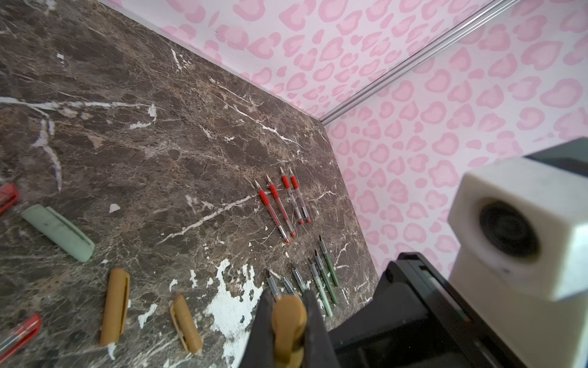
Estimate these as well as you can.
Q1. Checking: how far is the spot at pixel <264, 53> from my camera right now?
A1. 51.4 centimetres

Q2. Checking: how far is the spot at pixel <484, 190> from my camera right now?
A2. 7.6 centimetres

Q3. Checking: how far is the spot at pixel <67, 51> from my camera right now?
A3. 24.1 centimetres

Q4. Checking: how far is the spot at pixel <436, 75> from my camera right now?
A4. 69.6 centimetres

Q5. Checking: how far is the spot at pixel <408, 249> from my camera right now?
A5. 75.5 centimetres

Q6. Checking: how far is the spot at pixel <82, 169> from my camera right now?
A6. 21.3 centimetres

